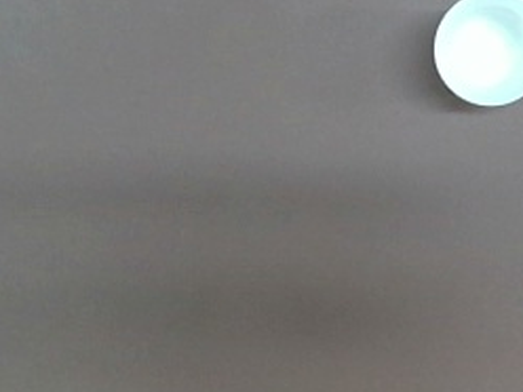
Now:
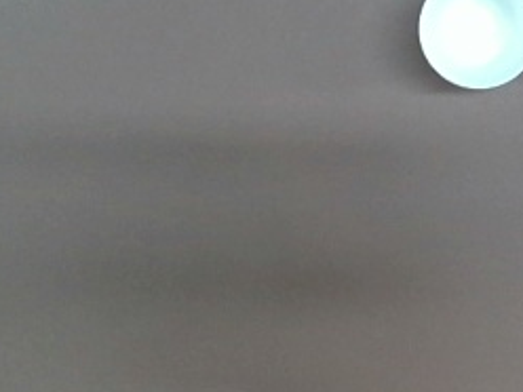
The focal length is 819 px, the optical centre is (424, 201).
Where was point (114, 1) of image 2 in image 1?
[144, 20]
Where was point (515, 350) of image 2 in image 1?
[520, 362]
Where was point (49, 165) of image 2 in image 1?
[75, 175]
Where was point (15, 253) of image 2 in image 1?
[38, 260]
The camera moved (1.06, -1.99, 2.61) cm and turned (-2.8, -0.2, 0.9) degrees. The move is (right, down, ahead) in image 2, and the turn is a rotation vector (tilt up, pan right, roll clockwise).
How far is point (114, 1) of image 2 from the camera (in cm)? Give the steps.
Same point in image 1: (144, 20)
Lens distortion: small
Without the rotation = (144, 20) rotated by (2.8, 0.2, -0.9) degrees = (141, -18)
Disparity in x = 141 − 114 = 27 px
Pixels from centre = 141 − 424 = -283 px
Depth = (focal length × move right − pixels from centre × move ahead) ÷ disparity = (819 × 1.06 − (-283) × 2.61) ÷ 27 = (868.14 − (-738.63)) ÷ 27 = 1606.77 ÷ 27 = 59.5 cm
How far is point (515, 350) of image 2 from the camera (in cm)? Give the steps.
Same point in image 1: (520, 362)
Lens distortion: small
Without the rotation = (520, 362) rotated by (2.8, 0.2, -0.9) degrees = (524, 319)
Disparity in y = 319 − 350 = -31 px
Pixels from centre = 319 − 201 = 118 px
Depth = (focal length × move down − pixels from centre × move ahead) ÷ disparity = (819 × (-1.99) − 118 × 2.61) ÷ (-31) = (-1629.81 − 307.98) ÷ (-31) = -1937.79 ÷ (-31) = 62.5 cm
